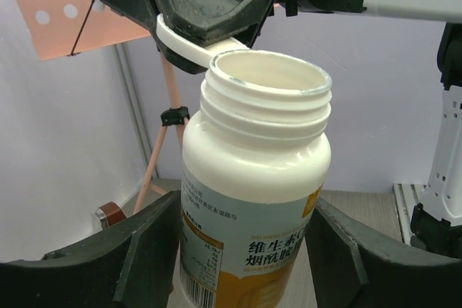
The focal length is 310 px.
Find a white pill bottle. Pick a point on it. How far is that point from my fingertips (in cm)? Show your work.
Where the fingertips would meet: at (240, 198), depth: about 14.9 cm
White pill bottle: at (257, 145), depth: about 8.6 cm
Forward = object depth - fingertip depth = 8.6 - 14.9 = -6.3 cm
Right of the fingertips: about 0.6 cm
Down from the fingertips: about -2.2 cm
Total distance = sqrt(forward^2 + right^2 + down^2) = sqrt((-6.3)^2 + 0.6^2 + (-2.2)^2) = 6.7 cm
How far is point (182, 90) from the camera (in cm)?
82.5
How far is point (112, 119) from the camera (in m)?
0.844
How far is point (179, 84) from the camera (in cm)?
81.7
